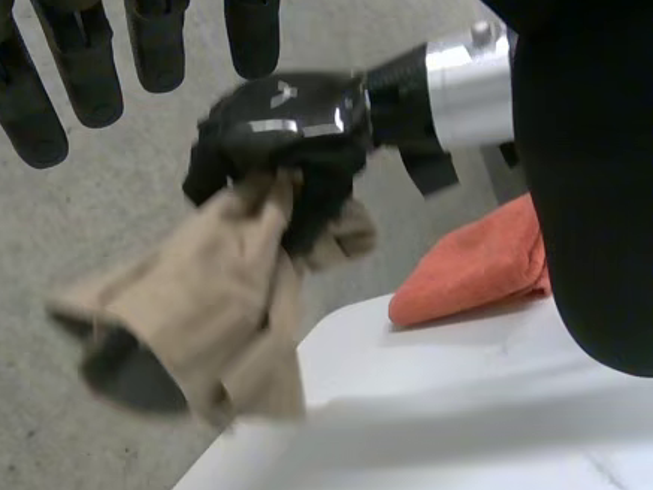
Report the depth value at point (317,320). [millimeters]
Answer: Approx. 1000 millimeters
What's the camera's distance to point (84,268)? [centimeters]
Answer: Approx. 69.8 centimeters
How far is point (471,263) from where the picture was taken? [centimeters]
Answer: Approx. 70.4 centimeters
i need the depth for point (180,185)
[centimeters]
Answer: Approx. 85.2 centimeters
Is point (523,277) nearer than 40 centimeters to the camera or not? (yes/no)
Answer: No
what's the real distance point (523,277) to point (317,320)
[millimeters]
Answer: Approx. 436 millimeters
